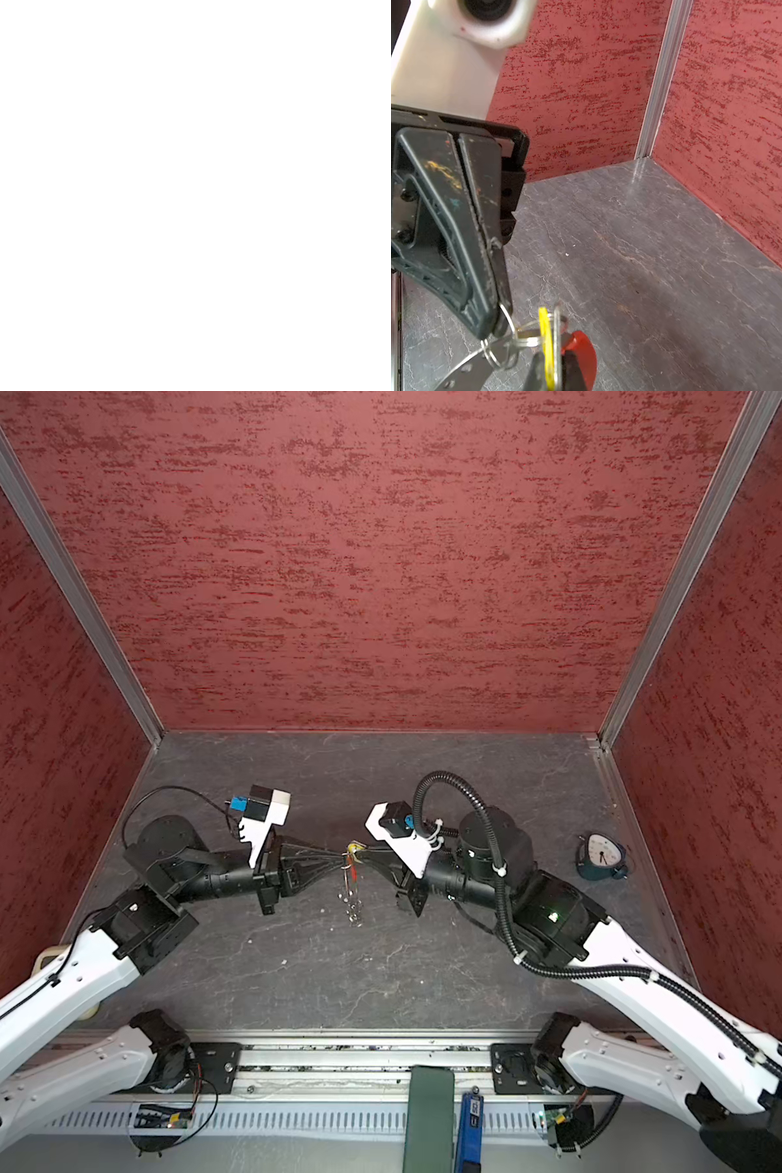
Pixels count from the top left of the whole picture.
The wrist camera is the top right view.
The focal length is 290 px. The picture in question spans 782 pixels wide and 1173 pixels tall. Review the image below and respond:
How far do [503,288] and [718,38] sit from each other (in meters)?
0.760

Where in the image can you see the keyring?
[449,385]

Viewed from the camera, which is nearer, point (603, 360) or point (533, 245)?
point (603, 360)

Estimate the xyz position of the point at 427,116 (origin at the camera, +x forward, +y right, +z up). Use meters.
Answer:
(0.125, -0.074, 0.034)

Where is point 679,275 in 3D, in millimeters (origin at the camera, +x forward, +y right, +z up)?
(584, 176, -148)

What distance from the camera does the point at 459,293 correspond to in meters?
0.100

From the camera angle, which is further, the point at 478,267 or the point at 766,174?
the point at 766,174

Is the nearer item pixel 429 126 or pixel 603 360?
pixel 429 126

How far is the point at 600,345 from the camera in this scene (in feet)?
1.488

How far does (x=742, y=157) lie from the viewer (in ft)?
2.266

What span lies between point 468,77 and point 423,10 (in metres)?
0.031

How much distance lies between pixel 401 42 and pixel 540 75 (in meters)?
0.603

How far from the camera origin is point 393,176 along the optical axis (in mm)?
112

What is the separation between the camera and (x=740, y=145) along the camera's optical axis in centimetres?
69.1

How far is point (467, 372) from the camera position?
9.4cm

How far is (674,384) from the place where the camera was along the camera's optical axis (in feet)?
1.400

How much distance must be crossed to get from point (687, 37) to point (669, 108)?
0.167 meters

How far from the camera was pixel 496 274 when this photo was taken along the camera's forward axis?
3.68 inches
